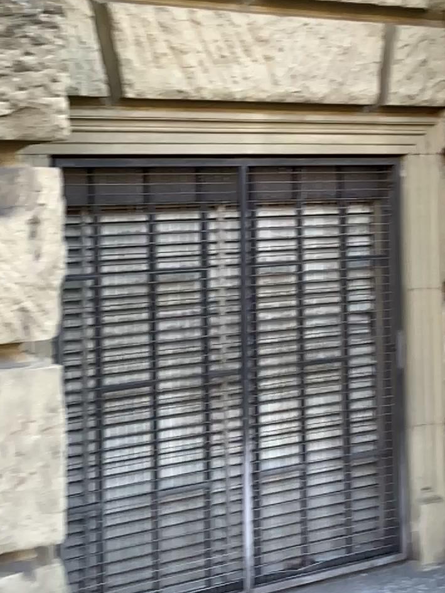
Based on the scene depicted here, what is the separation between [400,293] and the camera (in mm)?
3830

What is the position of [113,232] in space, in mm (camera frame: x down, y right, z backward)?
(-213, -364, -3330)

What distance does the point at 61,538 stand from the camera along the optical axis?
10.9 feet

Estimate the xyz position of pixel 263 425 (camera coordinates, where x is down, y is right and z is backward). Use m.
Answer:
(0.47, 0.15, -3.73)

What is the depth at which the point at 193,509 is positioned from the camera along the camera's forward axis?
3.61m

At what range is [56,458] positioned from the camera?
2601mm

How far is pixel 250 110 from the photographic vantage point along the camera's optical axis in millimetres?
3296

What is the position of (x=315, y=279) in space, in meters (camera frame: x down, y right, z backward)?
(-0.06, 0.35, -3.77)

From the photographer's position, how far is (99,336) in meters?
3.37

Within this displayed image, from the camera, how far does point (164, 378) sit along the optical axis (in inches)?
138

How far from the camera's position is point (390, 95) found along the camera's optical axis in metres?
3.54

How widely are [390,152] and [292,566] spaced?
1565 mm

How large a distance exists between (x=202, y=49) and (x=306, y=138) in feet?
1.68

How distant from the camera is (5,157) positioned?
2.49 meters
